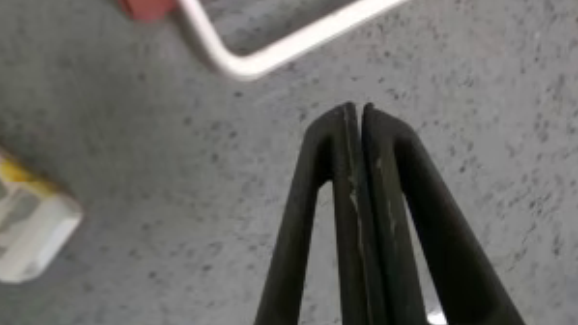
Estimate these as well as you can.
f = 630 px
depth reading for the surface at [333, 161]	10.6 cm
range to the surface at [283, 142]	31.6 cm
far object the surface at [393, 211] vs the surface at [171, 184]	the surface at [171, 184]
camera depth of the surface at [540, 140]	33.0 cm
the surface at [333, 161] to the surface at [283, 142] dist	21.0 cm
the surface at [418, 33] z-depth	32.8 cm
